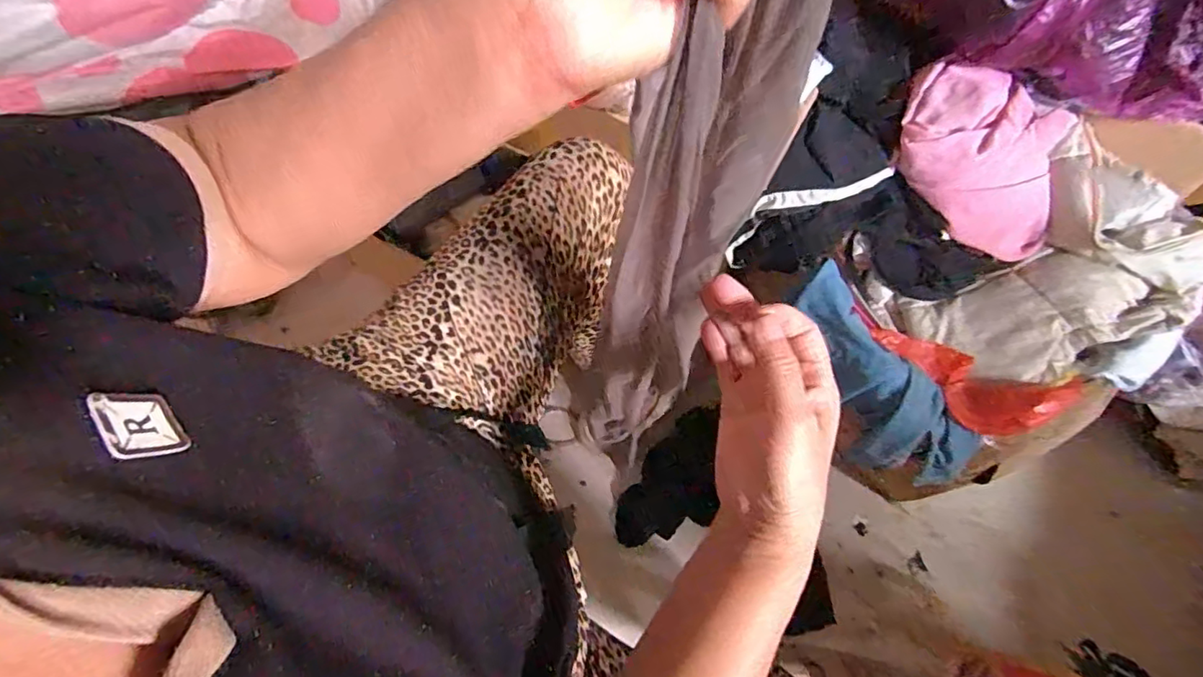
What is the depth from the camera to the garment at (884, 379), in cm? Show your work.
Edge pixels: (797, 296), (952, 480)
Physical size across the line of sight ≈ 27.0 cm
Apparent size = √((952 - 797)² + (480 - 296)²) = 241 px
Focal length ≈ 580 px
Depth = focal length · physical size / apparent size = 580 · 27.0 / 241 = 65.0 cm
